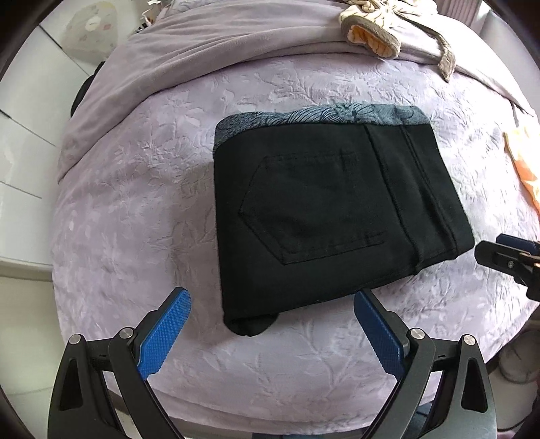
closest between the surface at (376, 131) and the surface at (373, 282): surface at (373, 282)
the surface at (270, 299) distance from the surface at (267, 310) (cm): 0.9
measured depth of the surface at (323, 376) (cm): 18.3
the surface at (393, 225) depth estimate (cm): 16.5
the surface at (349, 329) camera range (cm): 19.5
